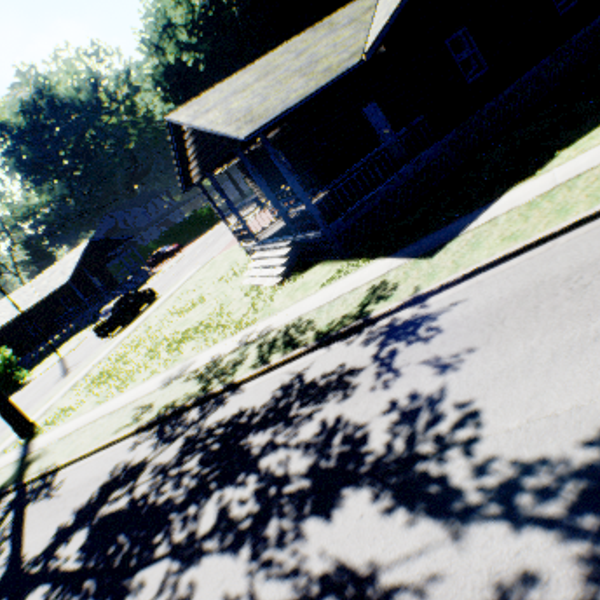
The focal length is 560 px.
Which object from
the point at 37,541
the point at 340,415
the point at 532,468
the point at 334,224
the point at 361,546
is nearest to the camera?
the point at 532,468

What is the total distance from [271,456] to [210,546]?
1.59m

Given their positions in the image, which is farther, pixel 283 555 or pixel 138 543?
pixel 138 543

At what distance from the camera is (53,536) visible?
12.0 m

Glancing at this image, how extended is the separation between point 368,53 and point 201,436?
11495 mm

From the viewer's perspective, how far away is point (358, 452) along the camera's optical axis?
7.43 m

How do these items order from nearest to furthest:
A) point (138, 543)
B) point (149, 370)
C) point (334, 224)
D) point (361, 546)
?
1. point (361, 546)
2. point (138, 543)
3. point (334, 224)
4. point (149, 370)

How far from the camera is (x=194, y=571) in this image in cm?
759

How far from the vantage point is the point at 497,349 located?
7346mm

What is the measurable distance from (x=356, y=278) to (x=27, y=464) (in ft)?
40.9

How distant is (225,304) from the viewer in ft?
71.9

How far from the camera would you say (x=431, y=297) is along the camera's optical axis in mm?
10223

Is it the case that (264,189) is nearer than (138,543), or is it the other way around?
(138,543)

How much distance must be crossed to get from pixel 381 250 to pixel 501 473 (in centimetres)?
987

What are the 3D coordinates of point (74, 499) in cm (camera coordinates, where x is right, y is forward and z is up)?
(-496, 1317, -439)

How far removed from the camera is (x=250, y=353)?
13949 millimetres

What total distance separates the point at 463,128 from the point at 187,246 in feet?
176

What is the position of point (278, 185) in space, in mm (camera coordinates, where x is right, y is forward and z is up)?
(-1150, 31802, 6627)

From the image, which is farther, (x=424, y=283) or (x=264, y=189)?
(x=264, y=189)

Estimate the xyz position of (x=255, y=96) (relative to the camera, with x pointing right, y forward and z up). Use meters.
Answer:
(-1.32, 16.98, 6.29)

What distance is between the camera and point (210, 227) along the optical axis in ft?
233

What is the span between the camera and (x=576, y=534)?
4439 millimetres

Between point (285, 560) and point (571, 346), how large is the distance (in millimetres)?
4136
